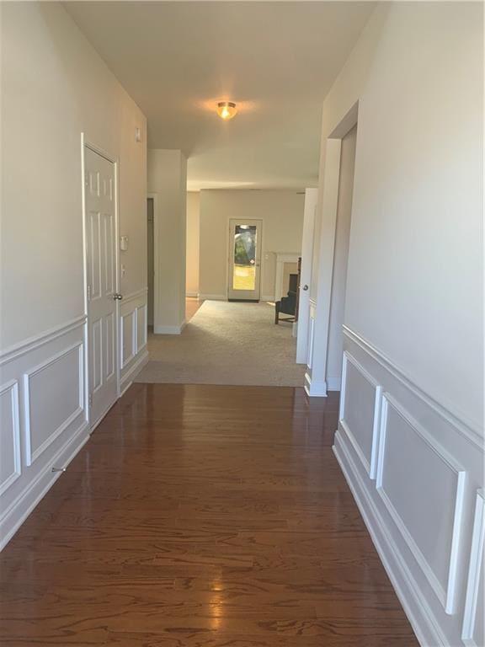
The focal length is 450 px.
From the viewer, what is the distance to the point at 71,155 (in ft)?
8.55

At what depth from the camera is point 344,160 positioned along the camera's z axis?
379 cm

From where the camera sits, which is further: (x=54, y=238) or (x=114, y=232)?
(x=114, y=232)

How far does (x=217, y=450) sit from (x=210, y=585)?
1185 millimetres

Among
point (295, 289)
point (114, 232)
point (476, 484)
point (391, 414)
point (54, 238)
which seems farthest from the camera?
point (295, 289)

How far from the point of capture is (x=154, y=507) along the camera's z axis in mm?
2250

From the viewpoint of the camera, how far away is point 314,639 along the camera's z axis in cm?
152

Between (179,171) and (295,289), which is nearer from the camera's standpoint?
(179,171)

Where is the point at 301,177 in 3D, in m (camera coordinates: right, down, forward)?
(1.07, -2.64, 8.08)

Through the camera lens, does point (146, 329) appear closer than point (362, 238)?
No

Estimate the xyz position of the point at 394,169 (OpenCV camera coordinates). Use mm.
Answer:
(678, -685, 1993)

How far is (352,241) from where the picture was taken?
108 inches

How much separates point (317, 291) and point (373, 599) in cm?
266

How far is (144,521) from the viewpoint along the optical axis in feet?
6.98

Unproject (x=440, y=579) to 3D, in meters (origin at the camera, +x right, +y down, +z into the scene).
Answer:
(0.64, 0.82, 1.43)

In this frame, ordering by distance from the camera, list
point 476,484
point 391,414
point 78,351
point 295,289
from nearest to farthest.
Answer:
point 476,484
point 391,414
point 78,351
point 295,289

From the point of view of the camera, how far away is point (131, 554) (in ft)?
6.24

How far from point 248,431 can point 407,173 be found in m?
2.08

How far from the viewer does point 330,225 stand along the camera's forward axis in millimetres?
3863

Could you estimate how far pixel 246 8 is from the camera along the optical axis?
7.72 ft

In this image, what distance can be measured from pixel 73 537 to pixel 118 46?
2.87 meters

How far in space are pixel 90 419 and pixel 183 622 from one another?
70.4 inches

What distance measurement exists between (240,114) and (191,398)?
2711 mm
